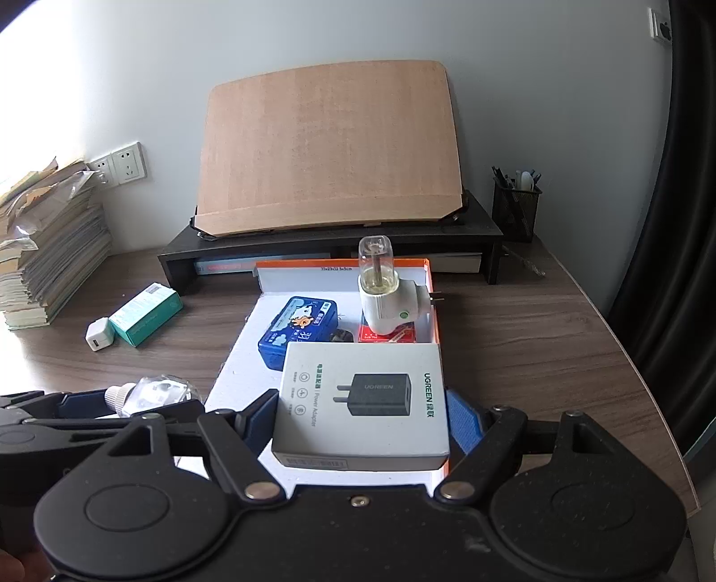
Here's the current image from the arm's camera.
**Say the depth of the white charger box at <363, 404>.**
around 12.8 centimeters

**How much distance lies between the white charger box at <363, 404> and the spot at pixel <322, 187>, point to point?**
around 37.9 centimeters

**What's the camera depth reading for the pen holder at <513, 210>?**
around 51.3 centimeters

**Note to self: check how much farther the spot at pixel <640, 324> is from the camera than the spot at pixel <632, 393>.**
around 32.3 centimeters

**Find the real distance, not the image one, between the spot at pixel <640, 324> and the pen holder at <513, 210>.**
around 46.2 centimeters

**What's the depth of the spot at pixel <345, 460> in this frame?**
around 11.6 centimeters

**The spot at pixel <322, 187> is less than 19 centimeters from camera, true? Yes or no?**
no

